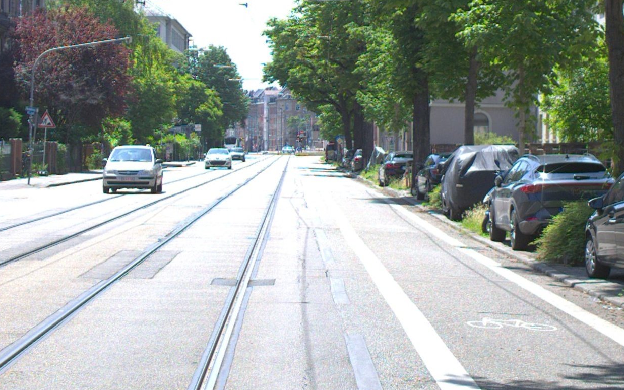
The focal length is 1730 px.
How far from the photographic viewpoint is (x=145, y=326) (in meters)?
14.2

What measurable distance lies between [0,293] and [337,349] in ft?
16.7

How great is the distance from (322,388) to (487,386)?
3.68 ft

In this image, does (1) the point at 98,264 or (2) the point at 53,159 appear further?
(2) the point at 53,159

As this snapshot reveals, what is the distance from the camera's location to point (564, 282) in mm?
21242

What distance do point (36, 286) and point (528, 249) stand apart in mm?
11933

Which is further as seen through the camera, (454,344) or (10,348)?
(454,344)

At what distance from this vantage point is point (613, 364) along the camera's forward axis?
12.7m

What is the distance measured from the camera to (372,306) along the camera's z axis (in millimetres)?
16231

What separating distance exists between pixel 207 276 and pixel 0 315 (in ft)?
17.4

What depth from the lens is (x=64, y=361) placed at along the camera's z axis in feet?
38.9

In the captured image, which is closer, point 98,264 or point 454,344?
point 454,344

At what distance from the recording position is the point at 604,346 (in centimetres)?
1384

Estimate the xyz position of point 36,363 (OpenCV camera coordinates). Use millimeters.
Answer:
(-1875, 1137, 11746)

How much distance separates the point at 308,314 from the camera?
1541 cm

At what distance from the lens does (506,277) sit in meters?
21.5

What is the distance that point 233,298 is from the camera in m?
16.7

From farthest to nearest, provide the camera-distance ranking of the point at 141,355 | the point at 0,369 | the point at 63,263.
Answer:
the point at 63,263, the point at 141,355, the point at 0,369

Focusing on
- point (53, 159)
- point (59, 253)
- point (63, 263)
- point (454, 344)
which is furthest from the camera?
point (53, 159)

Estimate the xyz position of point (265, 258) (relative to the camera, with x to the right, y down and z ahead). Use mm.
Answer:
(-626, 850, 23274)

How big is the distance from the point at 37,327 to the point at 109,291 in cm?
367

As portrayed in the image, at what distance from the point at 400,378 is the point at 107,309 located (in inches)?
190

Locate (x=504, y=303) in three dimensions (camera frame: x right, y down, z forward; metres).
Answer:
(1.94, 1.09, 17.53)
